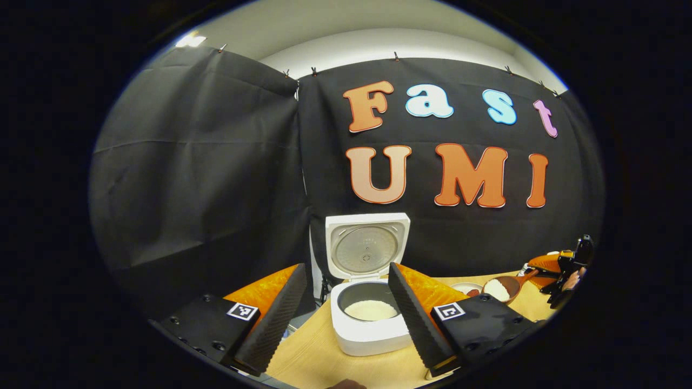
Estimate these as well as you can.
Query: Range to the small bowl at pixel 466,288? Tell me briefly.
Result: Roughly 485 millimeters.
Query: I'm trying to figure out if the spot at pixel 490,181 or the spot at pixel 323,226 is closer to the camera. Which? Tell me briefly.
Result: That would be the spot at pixel 490,181.
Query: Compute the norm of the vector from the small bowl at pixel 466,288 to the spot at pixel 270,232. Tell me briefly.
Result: Best guess: 932 millimeters.
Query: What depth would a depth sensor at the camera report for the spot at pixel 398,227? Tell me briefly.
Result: 451 millimeters.
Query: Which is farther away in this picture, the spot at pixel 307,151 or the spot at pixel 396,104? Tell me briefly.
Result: The spot at pixel 307,151 is the more distant one.
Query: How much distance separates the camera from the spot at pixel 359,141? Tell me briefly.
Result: About 838 millimeters.
